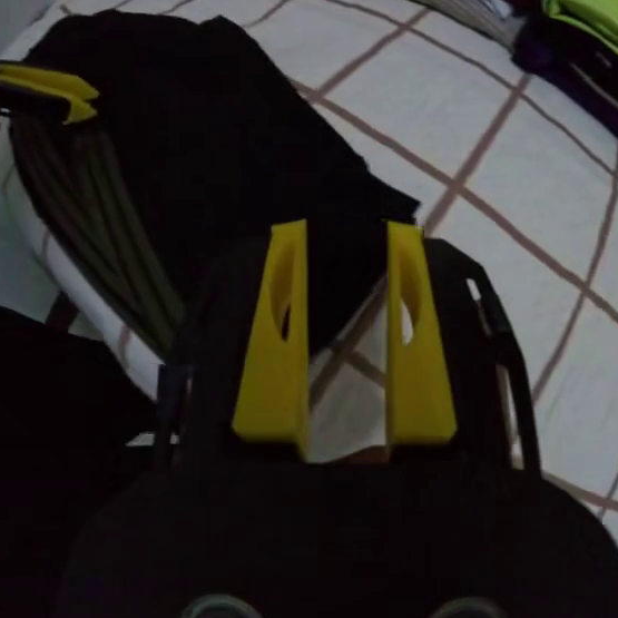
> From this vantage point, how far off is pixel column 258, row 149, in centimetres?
26.6 centimetres
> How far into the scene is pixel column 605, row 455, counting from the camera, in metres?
0.216 metres
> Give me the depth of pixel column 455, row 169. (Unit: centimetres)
26.4 centimetres
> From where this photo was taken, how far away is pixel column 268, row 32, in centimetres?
30.8 centimetres
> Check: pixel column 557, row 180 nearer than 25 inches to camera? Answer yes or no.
yes
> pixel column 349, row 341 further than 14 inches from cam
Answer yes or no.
no
